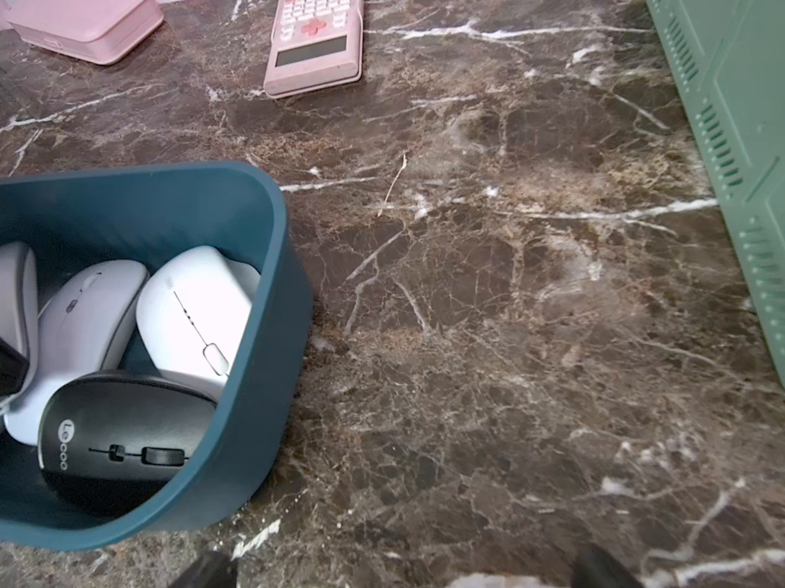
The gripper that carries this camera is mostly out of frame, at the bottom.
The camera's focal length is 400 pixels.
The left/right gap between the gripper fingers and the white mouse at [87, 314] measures 17.7 centimeters left.
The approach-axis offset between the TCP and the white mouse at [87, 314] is 14.7 centimeters.
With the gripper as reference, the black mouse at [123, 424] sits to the left.
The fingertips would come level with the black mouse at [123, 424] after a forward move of 7.7 centimeters.
